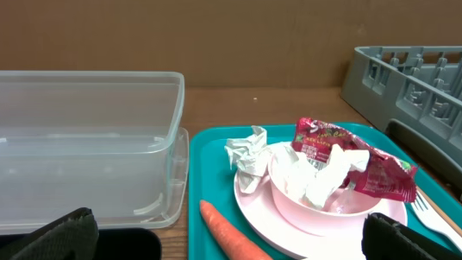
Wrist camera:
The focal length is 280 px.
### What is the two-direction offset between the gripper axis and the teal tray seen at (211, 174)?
2.5 cm to the left; 14.6 cm down

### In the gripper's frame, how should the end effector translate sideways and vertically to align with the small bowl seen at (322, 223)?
8.3 cm to the right; 11.8 cm down

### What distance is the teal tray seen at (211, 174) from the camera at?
36.5 cm

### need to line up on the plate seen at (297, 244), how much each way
6.2 cm to the right; 13.8 cm down

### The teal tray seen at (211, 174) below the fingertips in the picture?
no

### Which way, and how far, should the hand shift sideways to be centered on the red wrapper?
14.8 cm to the right

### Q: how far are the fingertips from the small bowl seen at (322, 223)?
18.5 cm

